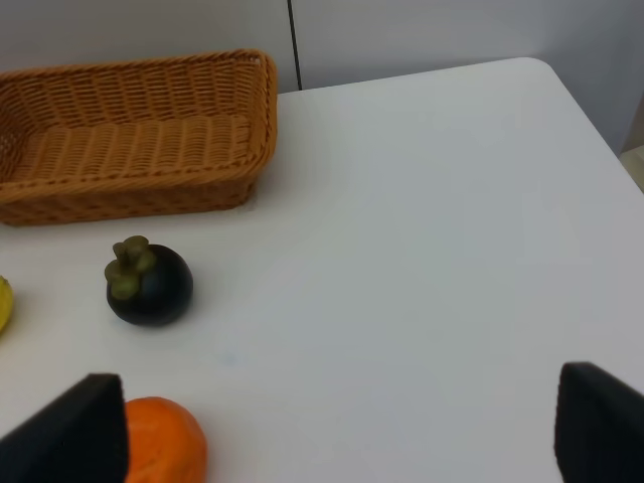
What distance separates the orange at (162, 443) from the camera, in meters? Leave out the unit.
0.358
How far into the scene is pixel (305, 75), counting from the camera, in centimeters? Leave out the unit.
72.9
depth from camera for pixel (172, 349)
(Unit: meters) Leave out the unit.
0.463
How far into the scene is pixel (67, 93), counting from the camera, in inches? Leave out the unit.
25.2
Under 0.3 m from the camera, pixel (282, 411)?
No
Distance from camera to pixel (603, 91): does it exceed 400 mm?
Yes
